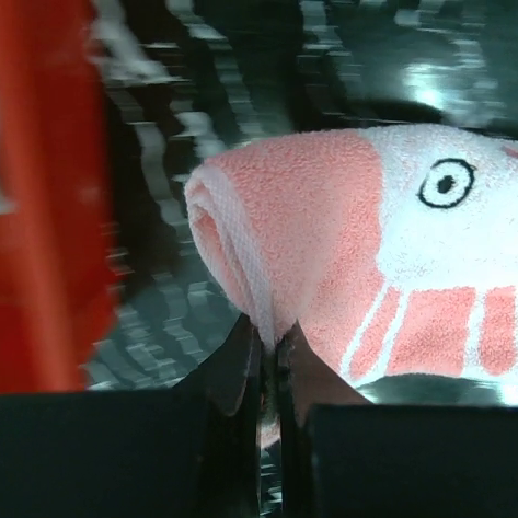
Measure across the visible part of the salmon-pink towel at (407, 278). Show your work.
True span ≈ 11.6 cm
Endpoints: (404, 373), (412, 124)
Span in pixels = √((412 - 404)² + (373 - 124)²) = 249 px
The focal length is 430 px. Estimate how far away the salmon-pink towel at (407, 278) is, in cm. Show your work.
Distance = focal length × true span / span in pixels = 430 × 11.6 / 249 = 20.0 cm
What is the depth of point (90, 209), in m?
0.20
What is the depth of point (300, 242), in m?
0.15
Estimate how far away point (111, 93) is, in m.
0.20
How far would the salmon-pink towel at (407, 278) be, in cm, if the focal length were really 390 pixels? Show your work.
Distance = focal length × true span / span in pixels = 390 × 11.6 / 249 = 18.2 cm
